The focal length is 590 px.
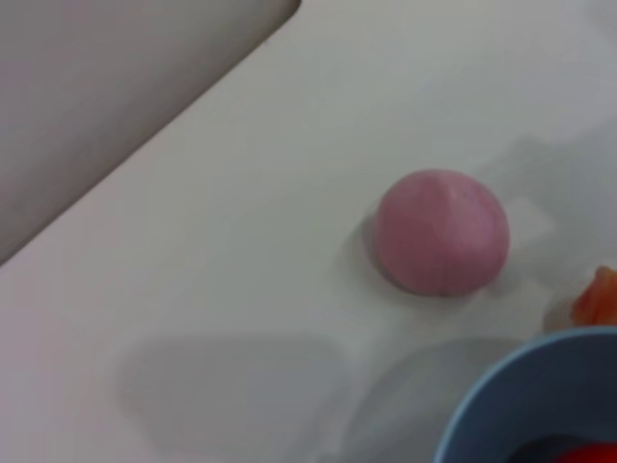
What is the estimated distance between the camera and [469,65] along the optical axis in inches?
14.51

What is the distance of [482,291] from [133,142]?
23.4cm

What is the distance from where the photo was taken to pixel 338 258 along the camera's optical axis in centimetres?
30.3

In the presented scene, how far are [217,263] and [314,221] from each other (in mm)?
56

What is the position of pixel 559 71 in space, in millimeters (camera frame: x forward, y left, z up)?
(361, -156, 99)

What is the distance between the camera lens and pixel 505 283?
0.953ft

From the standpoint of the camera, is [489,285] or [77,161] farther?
[77,161]

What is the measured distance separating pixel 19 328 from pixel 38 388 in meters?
0.034

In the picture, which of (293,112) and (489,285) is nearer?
(489,285)

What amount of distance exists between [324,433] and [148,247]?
13.3cm

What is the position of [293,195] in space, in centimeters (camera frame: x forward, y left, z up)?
(32.5, 0.5, 2.2)

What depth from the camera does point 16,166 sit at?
12.60 inches

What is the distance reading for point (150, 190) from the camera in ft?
1.091

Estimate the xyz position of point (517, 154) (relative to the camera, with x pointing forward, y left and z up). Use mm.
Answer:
(330, -120, 44)

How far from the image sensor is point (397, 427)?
25.8cm

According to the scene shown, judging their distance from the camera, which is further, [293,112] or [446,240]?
[293,112]

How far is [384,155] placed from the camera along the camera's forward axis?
335mm

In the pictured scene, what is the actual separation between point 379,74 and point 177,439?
0.242 metres

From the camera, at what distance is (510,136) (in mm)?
337

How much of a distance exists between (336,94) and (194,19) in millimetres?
99

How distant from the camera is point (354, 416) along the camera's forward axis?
0.857ft
